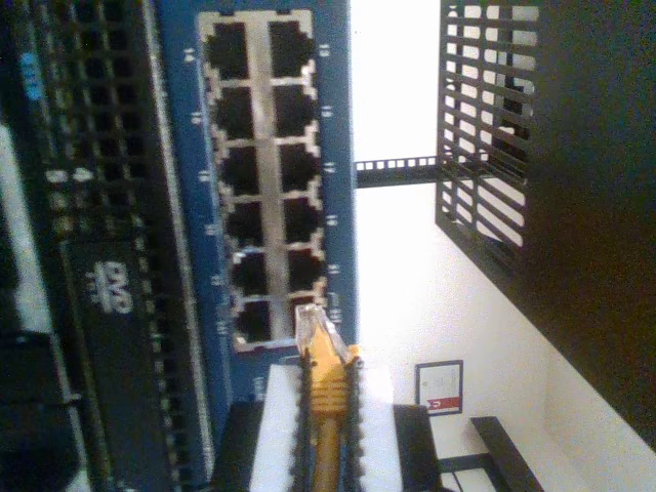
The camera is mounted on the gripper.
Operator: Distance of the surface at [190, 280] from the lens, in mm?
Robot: 159 millimeters or so.
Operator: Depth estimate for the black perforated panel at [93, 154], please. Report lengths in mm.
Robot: I'd say 137 millimeters.
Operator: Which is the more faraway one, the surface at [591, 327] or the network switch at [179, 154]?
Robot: I think the surface at [591, 327].
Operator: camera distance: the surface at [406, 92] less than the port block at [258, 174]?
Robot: nope
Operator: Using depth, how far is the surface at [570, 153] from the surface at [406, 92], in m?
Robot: Around 1.906 meters, point to point.
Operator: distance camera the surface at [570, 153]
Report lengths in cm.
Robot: Around 35.2 centimeters.
